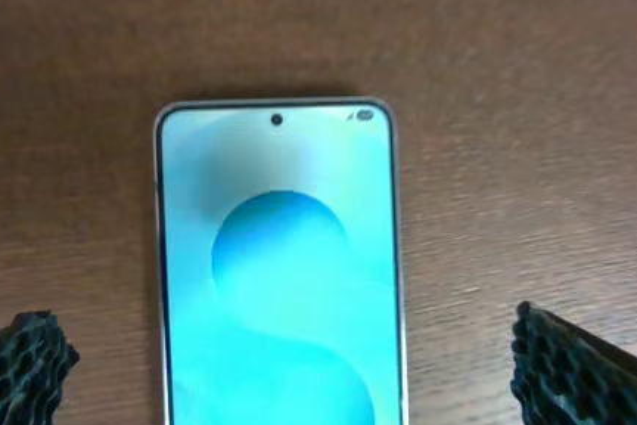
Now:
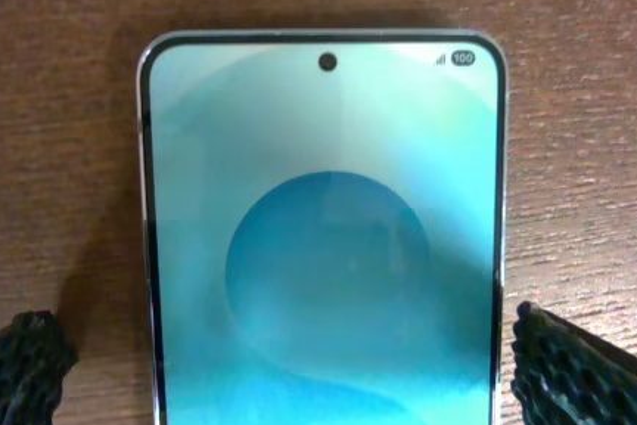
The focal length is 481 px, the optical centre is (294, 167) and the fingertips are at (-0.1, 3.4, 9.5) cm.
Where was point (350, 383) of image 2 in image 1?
[298, 336]
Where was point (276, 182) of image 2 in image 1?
[244, 199]
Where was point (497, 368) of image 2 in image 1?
[401, 327]
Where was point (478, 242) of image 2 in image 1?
[382, 240]
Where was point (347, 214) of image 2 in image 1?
[293, 220]
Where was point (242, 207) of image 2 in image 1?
[222, 216]
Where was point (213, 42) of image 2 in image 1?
[202, 108]
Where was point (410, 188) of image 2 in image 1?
[335, 202]
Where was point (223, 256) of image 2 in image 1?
[209, 249]
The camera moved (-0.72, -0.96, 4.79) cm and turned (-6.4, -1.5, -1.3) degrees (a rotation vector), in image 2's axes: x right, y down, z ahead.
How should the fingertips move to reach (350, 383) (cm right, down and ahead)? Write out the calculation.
Same point in image 1: (298, 336)
Lens distortion: small
Corrected for the turn = (298, 336) rotated by (6.4, 1.5, 1.3) degrees = (307, 278)
Shift in y = 278 - 383 = -105 px
Pixels from centre = 278 - 167 = 111 px
Depth = (focal length × move down - pixels from centre × move ahead) / shift = (481 × (-0.96) - 111 × 4.79) / (-105) = (-461.76 - 531.69) / (-105) = -993.45 / (-105) = 9.5 cm
Right of the camera = (x - centre x) × depth / focal length = (350 - 294) × 9.5 / 481 = 1.1 cm
Down from the camera = (y - centre y) × depth / focal length = (383 - 167) × 9.5 / 481 = 4.3 cm
Offset = (right, down, depth) - fingertips = (1.1, 4.3, 9.5) - (-0.1, 3.4, 9.5) = (1.2, 0.9, 0.0) cm
Between the fingers? yes
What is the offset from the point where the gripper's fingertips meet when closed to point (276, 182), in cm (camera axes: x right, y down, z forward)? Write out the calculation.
Same point in image 1: (244, 199)
Lens distortion: small
Corrected for the turn = (244, 199) rotated by (6.4, 1.5, 1.3) degrees = (257, 144)
Shift in y = 144 - 182 = -38 px
Pixels from centre = 144 - 167 = -23 px
Depth = (focal length × move down - pixels from centre × move ahead) / shift = (481 × (-0.96) - (-23) × 4.79) / (-38) = (-461.76 - (-110.17)) / (-38) = -351.59 / (-38) = 9.3 cm
Right of the camera = (x - centre x) × depth / focal length = (276 - 294) × 9.3 / 481 = -0.3 cm
Down from the camera = (y - centre y) × depth / focal length = (182 - 167) × 9.3 / 481 = 0.3 cm
Offset = (right, down, depth) - fingertips = (-0.3, 0.3, 9.3) - (-0.1, 3.4, 9.5) = (-0.2, -3.1, -0.2) cm
Between the fingers? no
